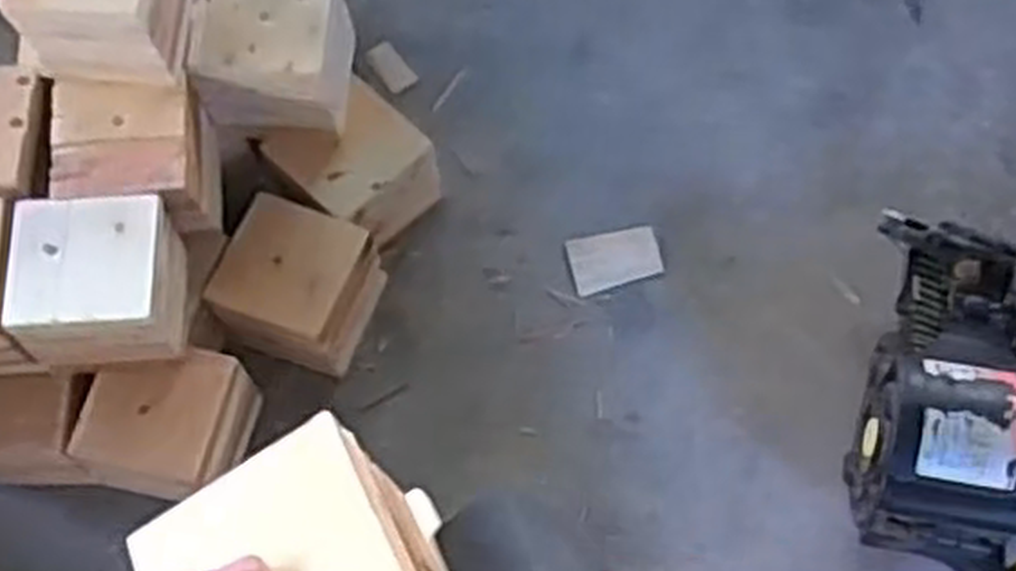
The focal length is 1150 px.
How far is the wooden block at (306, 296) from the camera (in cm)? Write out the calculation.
Endpoints: (222, 252), (371, 318)
Physical span ≈ 12.3 cm
Span in pixels = √((371 − 222)² + (318 − 252)²) = 163 px
Depth = focal length × physical span ÷ span in pixels = 1150 × 12.3 ÷ 163 = 86.8 cm
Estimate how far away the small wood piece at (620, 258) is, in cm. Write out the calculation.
Endpoints: (569, 271), (659, 247)
Physical span ≈ 7.5 cm
Span in pixels = √((659 − 569)² + (271 − 247)²) = 93 px
Depth = focal length × physical span ÷ span in pixels = 1150 × 7.5 ÷ 93 = 92.7 cm
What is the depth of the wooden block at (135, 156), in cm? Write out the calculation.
Endpoints: (49, 164), (222, 164)
Physical span ≈ 12.1 cm
Span in pixels = 222 − 49 = 173 px
Depth = focal length × physical span ÷ span in pixels = 1150 × 12.1 ÷ 173 = 80.4 cm
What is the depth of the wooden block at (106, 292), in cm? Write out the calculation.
Endpoints: (3, 283), (188, 283)
Physical span ≈ 12.6 cm
Span in pixels = 188 − 3 = 185 px
Depth = focal length × physical span ÷ span in pixels = 1150 × 12.6 ÷ 185 = 78.3 cm
